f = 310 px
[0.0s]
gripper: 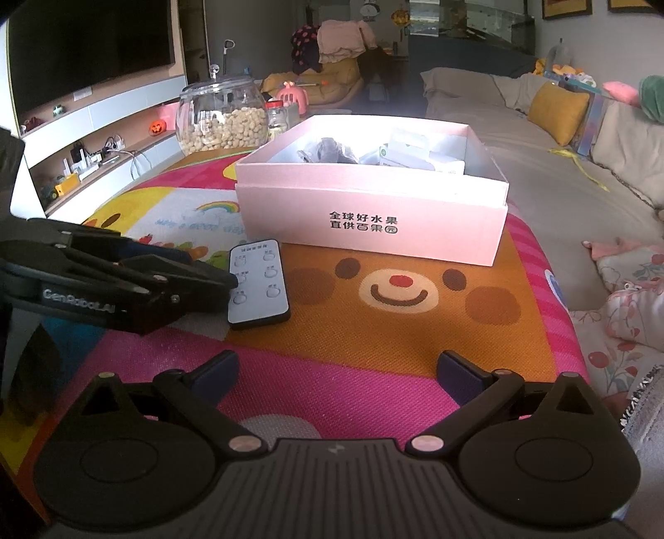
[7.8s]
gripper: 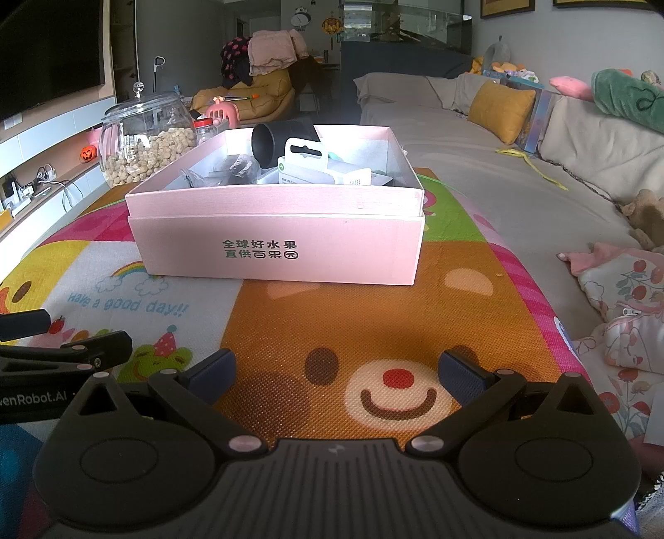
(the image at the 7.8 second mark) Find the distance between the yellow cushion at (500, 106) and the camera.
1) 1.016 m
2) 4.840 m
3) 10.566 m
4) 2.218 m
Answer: 1
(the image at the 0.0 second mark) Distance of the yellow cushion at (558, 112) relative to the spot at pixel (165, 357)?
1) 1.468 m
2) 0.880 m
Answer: 1
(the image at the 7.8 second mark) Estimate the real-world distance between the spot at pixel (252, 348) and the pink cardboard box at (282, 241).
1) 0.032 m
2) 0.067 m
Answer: 2
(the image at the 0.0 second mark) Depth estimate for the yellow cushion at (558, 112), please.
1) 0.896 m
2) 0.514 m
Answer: 1
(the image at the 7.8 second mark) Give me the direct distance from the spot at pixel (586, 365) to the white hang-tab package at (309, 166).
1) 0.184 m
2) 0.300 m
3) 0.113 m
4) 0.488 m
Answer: 2
